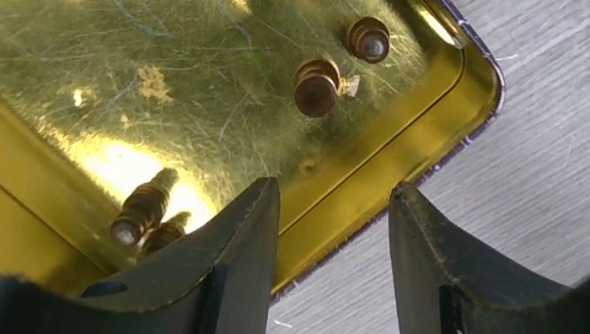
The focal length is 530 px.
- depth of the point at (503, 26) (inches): 7
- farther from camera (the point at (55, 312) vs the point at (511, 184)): point at (511, 184)
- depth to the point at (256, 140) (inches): 8
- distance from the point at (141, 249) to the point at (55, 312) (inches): 7
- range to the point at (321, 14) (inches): 8
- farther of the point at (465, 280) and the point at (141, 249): point at (141, 249)
